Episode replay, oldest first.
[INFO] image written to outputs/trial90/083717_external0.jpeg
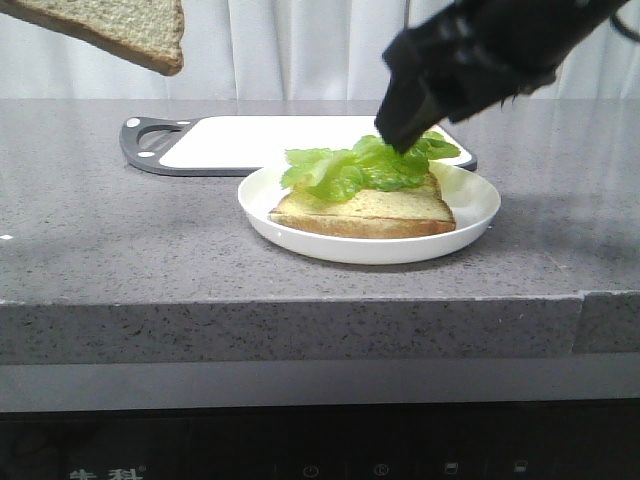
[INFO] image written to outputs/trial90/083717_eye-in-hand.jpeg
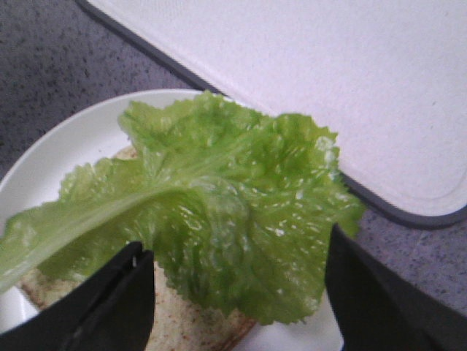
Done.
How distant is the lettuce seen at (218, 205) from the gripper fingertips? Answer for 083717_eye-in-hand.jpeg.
4.7 centimeters

